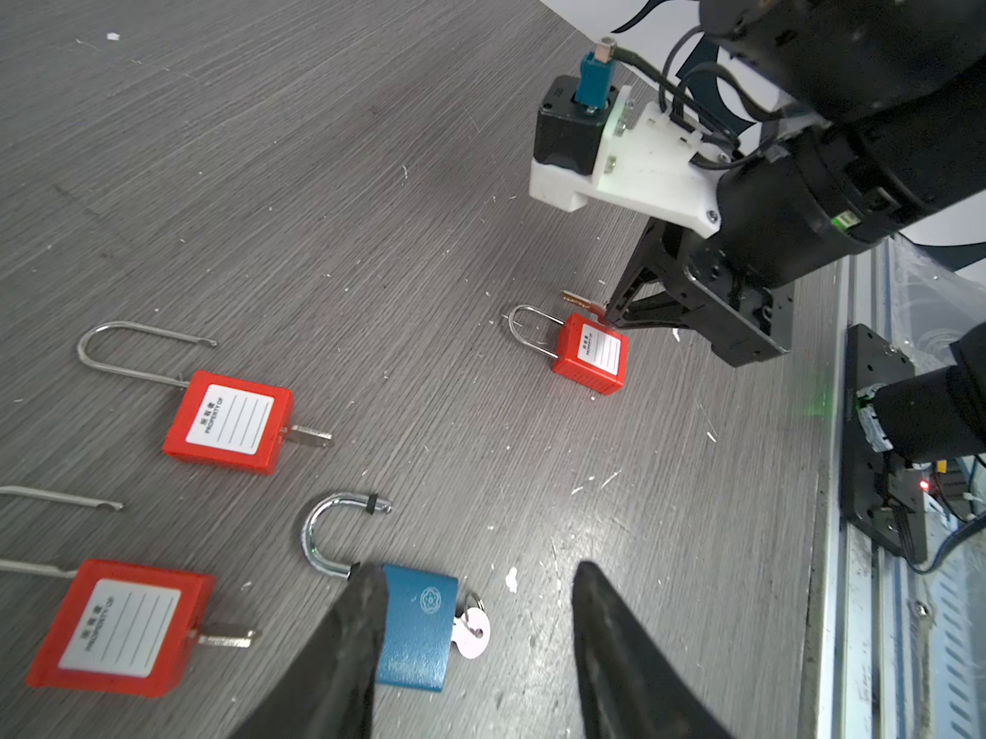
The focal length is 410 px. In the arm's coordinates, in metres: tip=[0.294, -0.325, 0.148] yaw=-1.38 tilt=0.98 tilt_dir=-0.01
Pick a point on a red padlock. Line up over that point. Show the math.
Red padlock: at (232, 429)
Where the gripper would land: (401, 589)
Offset right in the picture ~ -0.086 m
Offset up in the picture ~ 0.063 m
Picture right, in the arm's axes = (cos(yaw), sin(yaw)) = (cos(-1.38), sin(-1.38)) = (0.190, -0.982)
Picture up, in the arm's axes = (-sin(yaw), cos(yaw)) = (0.982, 0.190)
Move = offset right * picture right + offset up * picture up = -0.086 * (0.190, -0.982) + 0.063 * (0.982, 0.190) = (0.046, 0.096) m
New position = tip + move = (0.294, -0.325) + (0.046, 0.096) = (0.340, -0.229) m
Length of the move = sqrt(0.046**2 + 0.096**2) = 0.106 m
Already lined up (within 0.02 m)? 0.106 >= 0.02, so no
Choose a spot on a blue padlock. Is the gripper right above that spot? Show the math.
Blue padlock: at (424, 624)
Where the gripper would land: (401, 589)
Offset right in the picture ~ 0.013 m
Offset up in the picture ~ -0.014 m
Picture right, in the arm's axes = (cos(yaw), sin(yaw)) = (cos(-1.38), sin(-1.38)) = (0.190, -0.982)
Picture up, in the arm's axes = (-sin(yaw), cos(yaw)) = (0.982, 0.190)
Move = offset right * picture right + offset up * picture up = 0.013 * (0.190, -0.982) + (-0.014) * (0.982, 0.190) = (-0.011, -0.015) m
New position = tip + move = (0.294, -0.325) + (-0.011, -0.015) = (0.283, -0.340) m
Length of the move = sqrt((-0.011)**2 + (-0.015)**2) = 0.019 m
Lined up (within 0.02 m)? 0.019 < 0.02, so yes
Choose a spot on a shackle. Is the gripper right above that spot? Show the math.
Shackle: at (342, 499)
Where the gripper would land: (401, 589)
Offset right in the picture ~ -0.031 m
Offset up in the picture ~ 0.039 m
Picture right, in the arm's axes = (cos(yaw), sin(yaw)) = (cos(-1.38), sin(-1.38)) = (0.190, -0.982)
Picture up, in the arm's axes = (-sin(yaw), cos(yaw)) = (0.982, 0.190)
Move = offset right * picture right + offset up * picture up = -0.031 * (0.190, -0.982) + 0.039 * (0.982, 0.190) = (0.032, 0.038) m
New position = tip + move = (0.294, -0.325) + (0.032, 0.038) = (0.326, -0.287) m
Length of the move = sqrt(0.032**2 + 0.038**2) = 0.050 m
Lined up (within 0.02 m)? 0.050 >= 0.02, so no
